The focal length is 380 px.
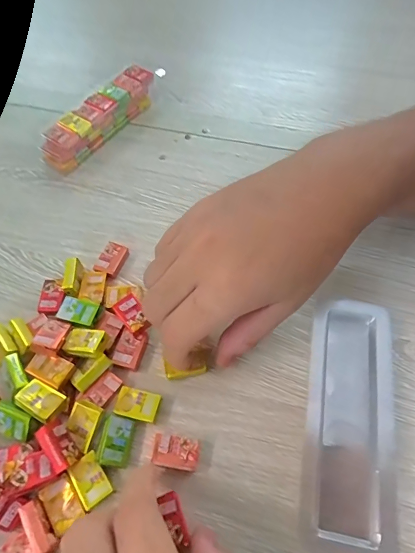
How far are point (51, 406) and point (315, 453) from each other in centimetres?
15.4

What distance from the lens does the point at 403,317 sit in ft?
0.85

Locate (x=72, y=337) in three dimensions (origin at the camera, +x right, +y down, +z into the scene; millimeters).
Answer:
(-87, 39, 245)

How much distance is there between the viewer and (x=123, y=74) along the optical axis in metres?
0.37

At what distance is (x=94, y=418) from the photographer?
8.59 inches

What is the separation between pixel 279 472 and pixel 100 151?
1.009 ft

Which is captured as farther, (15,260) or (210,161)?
(210,161)

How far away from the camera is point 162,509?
20.0 cm

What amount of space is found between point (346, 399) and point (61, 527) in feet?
0.57

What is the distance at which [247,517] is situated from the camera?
204mm

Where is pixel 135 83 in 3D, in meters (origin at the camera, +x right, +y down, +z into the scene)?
(-0.071, -0.192, 0.376)

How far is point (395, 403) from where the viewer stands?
0.23 meters

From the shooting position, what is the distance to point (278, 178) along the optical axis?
20.7 centimetres

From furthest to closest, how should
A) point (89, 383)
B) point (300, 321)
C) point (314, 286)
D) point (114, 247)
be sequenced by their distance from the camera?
1. point (114, 247)
2. point (300, 321)
3. point (89, 383)
4. point (314, 286)

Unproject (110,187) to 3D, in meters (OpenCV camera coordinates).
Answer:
(-0.085, -0.078, 0.332)

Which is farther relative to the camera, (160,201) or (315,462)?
(160,201)

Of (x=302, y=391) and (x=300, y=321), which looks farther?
(x=300, y=321)

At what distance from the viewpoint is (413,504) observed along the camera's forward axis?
204 millimetres

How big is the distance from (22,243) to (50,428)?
6.26 inches

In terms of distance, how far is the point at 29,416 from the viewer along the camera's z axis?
221 millimetres

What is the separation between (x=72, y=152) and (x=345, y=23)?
0.45 meters

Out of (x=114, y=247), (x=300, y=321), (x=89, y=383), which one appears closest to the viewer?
(x=89, y=383)

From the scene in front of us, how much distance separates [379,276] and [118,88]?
0.948ft
